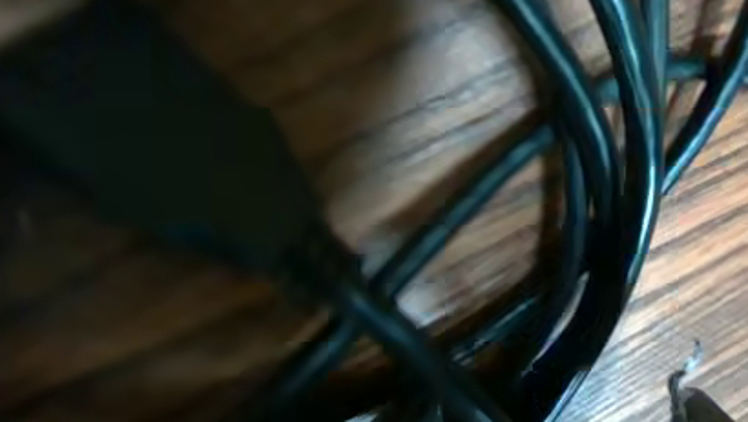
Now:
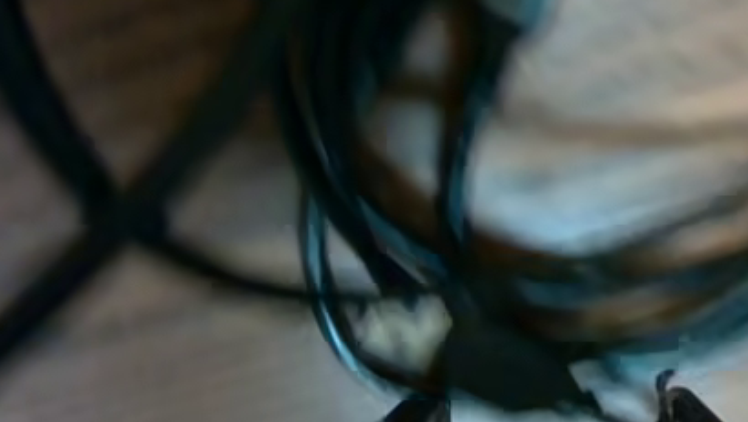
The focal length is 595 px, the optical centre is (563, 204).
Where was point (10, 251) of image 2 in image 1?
out of view
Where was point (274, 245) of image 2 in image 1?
out of view
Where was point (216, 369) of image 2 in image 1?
out of view
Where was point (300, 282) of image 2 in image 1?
out of view
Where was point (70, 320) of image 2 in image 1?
out of view
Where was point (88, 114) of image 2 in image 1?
out of view
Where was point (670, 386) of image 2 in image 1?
on the gripper
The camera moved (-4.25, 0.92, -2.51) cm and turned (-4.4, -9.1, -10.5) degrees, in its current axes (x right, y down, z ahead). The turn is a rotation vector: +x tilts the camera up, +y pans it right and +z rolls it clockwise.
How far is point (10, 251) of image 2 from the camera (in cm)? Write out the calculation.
Match in image 1: out of view, so can't triangulate
Estimated depth ≈ 9.4 cm
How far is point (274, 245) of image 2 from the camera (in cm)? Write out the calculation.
Match in image 1: out of view, so can't triangulate
Estimated depth ≈ 10.4 cm
